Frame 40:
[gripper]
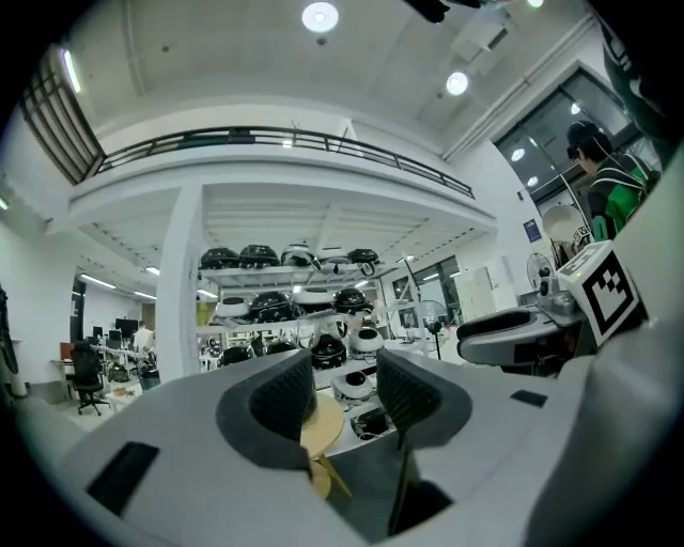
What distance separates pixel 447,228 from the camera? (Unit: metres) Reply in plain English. 3.31m.
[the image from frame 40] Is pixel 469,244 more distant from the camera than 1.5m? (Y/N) Y
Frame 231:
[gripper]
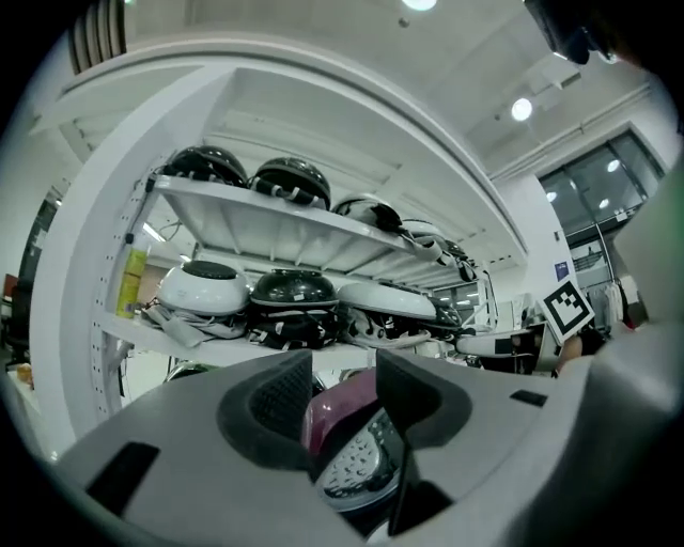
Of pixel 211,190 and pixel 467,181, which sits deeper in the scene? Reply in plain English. That's pixel 467,181.
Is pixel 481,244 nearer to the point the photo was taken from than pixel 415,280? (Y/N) N
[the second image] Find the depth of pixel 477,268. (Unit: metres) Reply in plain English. 0.93m, roughly.
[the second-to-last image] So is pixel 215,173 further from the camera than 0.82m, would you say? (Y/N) Y
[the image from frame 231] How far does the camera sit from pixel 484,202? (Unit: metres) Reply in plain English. That's 1.26m.
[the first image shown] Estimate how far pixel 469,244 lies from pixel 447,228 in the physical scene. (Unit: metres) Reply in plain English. ~1.09m
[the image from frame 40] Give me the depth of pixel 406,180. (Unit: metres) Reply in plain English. Its depth is about 1.84m.
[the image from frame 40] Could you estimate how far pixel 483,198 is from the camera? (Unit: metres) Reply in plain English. It's roughly 3.08m from the lens.
